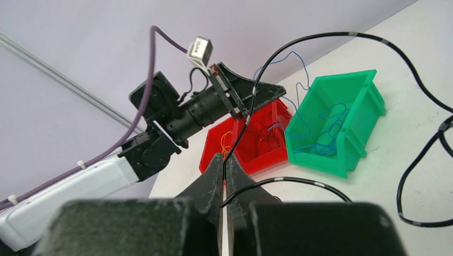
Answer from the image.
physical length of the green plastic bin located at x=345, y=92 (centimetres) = 18.4
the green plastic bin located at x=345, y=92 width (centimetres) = 13.1
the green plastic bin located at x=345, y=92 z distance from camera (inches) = 17.5
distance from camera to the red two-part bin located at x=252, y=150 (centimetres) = 58.7
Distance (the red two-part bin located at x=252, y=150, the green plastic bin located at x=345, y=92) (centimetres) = 25.2
